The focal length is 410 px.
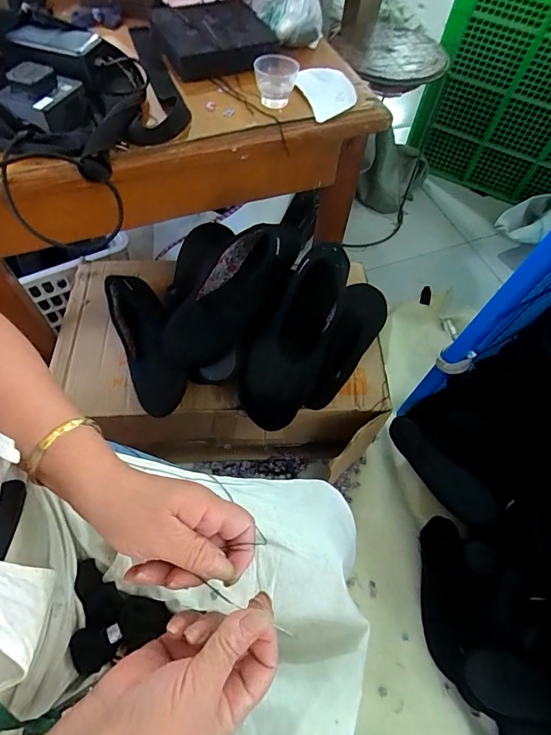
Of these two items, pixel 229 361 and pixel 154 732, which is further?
pixel 229 361

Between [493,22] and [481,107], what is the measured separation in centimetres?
22.4

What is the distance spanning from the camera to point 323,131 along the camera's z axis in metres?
0.53

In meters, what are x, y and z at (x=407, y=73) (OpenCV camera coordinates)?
(0.295, -0.657, 0.908)

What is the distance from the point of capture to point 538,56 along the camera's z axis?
1.07 m

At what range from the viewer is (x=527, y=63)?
1.08m

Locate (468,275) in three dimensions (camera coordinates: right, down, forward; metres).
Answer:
(0.539, -0.259, 1.143)

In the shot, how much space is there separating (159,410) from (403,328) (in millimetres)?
716

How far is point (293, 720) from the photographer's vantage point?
1.137 ft

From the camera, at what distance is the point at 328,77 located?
1.801 ft

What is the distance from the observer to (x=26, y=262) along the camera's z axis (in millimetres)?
846

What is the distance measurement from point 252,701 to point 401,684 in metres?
0.61

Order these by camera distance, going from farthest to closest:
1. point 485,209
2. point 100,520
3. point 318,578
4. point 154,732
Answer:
point 485,209
point 318,578
point 100,520
point 154,732

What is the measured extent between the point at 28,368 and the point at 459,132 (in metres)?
1.41

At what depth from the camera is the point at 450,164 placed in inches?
52.32

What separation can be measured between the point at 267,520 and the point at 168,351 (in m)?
0.29

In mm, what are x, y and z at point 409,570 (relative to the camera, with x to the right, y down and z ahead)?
(259, 392, 793)

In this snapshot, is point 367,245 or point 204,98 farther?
point 367,245

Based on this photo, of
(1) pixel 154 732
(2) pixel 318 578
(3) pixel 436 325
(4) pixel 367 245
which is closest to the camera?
(1) pixel 154 732

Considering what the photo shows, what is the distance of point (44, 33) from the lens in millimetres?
495

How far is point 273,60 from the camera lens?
1.634 ft

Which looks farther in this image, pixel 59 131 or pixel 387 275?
pixel 387 275

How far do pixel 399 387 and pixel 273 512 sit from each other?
0.67m
